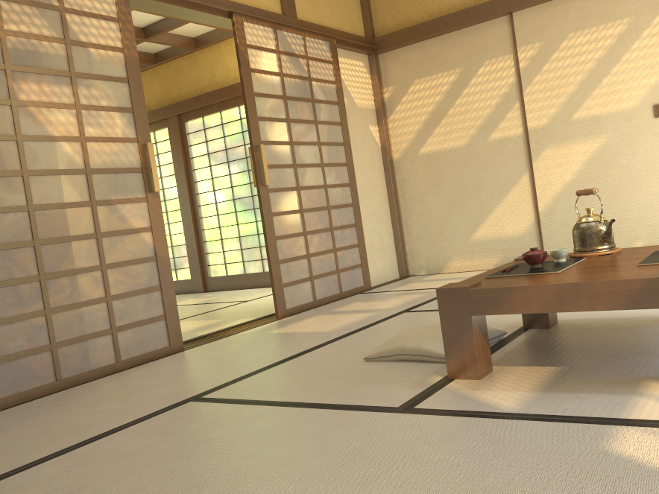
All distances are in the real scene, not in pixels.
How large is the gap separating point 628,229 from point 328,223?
247 cm

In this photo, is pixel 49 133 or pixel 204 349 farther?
pixel 204 349

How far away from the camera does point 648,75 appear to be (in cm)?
519

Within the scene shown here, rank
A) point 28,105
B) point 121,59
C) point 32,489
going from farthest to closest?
point 121,59 → point 28,105 → point 32,489

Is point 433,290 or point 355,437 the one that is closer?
point 355,437

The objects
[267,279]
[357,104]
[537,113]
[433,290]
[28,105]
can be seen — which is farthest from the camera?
[267,279]

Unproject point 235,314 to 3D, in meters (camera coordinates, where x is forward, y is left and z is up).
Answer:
(5.49, 0.78, -0.56)

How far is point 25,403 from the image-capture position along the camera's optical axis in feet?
10.5

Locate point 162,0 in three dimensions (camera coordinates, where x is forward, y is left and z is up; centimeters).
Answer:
(431, 108, 161)

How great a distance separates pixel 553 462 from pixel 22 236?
2.79 m

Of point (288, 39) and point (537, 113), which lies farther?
point (537, 113)

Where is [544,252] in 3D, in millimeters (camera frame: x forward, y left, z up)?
(2655, -867, -24)

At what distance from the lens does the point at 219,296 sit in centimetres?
732

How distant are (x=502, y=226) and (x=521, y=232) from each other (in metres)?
0.18

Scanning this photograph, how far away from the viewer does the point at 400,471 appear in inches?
66.7

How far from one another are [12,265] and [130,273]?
27.8 inches

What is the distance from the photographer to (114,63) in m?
3.92

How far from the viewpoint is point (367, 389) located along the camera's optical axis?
8.33ft

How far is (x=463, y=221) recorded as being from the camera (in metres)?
6.25

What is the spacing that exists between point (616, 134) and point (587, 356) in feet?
11.2

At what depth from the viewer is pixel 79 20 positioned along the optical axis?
148 inches

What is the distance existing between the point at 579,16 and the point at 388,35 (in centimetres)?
177

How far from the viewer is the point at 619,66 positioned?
5.30 m
